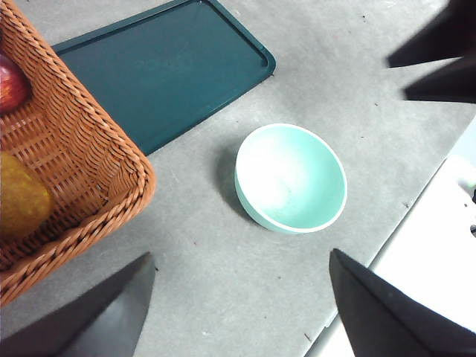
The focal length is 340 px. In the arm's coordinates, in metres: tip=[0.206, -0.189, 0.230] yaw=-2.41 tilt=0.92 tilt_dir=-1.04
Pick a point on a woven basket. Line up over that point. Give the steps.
Woven basket: at (100, 178)
Where the gripper would land: (186, 331)
Error right in the picture: about -0.093 m
Error up in the picture: about 0.127 m
Picture right, in the arm's axes = (cos(yaw), sin(yaw)) = (cos(-2.41), sin(-2.41)) = (-0.744, -0.668)
Picture up, in the arm's axes = (-sin(yaw), cos(yaw)) = (0.668, -0.744)
Move = error right * picture right + error up * picture up = -0.093 * (-0.744, -0.668) + 0.127 * (0.668, -0.744) = (0.154, -0.032) m
Target = tip + move = (0.206, -0.189) + (0.154, -0.032) = (0.360, -0.221) m
Length of the move = sqrt(0.154^2 + (-0.032)^2) = 0.157 m
Lined up to begin with (within 0.02 m)? 0.157 >= 0.02, so no
